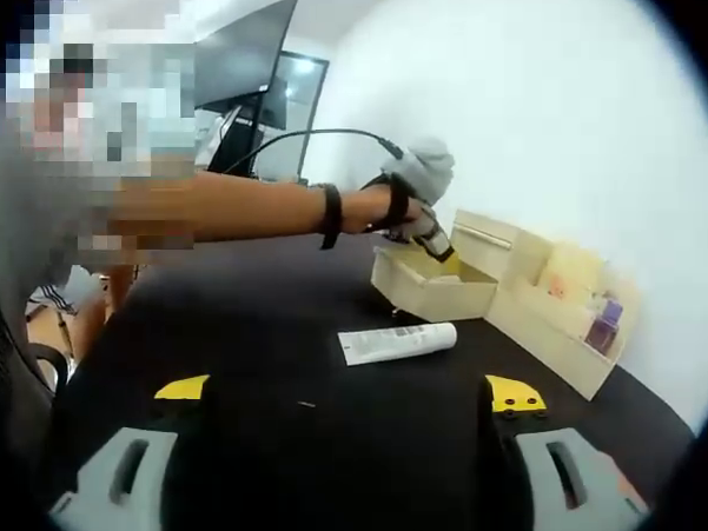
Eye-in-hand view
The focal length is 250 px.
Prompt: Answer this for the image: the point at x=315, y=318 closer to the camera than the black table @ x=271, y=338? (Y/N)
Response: N

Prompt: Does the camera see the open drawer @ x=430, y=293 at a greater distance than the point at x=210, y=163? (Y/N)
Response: N

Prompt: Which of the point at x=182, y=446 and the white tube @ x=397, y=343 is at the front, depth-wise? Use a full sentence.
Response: In the comparison between the point at x=182, y=446 and the white tube @ x=397, y=343, the closer to the camera is the point at x=182, y=446.

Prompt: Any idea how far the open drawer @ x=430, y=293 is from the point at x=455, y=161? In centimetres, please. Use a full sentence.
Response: The 3D distance between the open drawer @ x=430, y=293 and the point at x=455, y=161 comes to 56.5 centimetres.

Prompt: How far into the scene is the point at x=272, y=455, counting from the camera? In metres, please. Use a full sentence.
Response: From the viewpoint of this photo, the point at x=272, y=455 is 0.101 metres away.

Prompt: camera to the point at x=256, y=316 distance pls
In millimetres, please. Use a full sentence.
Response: The range from the camera to the point at x=256, y=316 is 232 millimetres.

